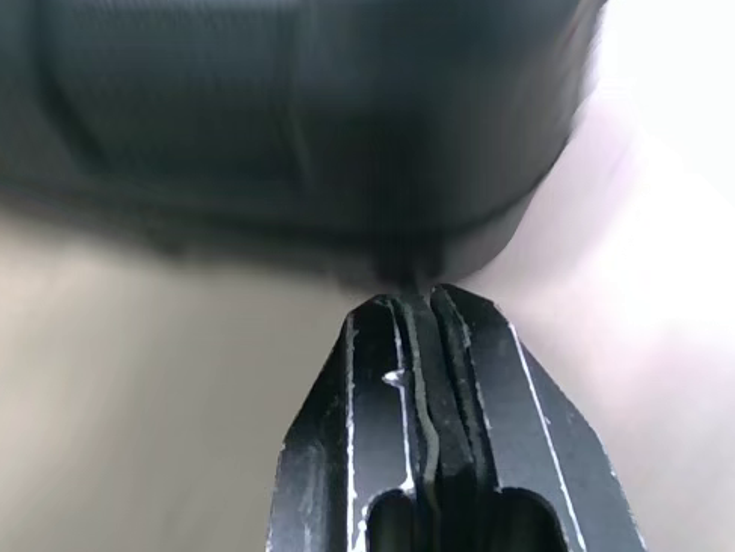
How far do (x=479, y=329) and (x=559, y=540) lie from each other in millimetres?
26

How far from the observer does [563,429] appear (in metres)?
0.064

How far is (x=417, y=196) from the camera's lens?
76mm

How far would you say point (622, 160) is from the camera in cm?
11.0

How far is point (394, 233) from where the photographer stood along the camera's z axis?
84mm

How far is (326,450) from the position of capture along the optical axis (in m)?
0.062

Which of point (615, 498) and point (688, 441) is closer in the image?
point (615, 498)

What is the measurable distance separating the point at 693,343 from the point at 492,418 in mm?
54

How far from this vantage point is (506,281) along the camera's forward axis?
10.6cm

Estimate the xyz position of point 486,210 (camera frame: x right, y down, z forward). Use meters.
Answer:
(0.017, -0.009, 0.084)

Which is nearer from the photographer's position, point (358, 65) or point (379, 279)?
point (358, 65)

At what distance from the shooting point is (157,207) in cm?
8.5

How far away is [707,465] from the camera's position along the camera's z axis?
9.1cm

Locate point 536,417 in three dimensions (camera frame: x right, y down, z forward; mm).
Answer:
(18, 15, 64)

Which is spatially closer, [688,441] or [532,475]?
[532,475]

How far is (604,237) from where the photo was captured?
0.348ft

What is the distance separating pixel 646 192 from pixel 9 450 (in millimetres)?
122

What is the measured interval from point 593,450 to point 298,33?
2.08 inches

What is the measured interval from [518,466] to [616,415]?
4.4cm

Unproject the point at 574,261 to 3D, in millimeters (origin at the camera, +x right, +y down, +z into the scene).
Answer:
(36, -2, 105)
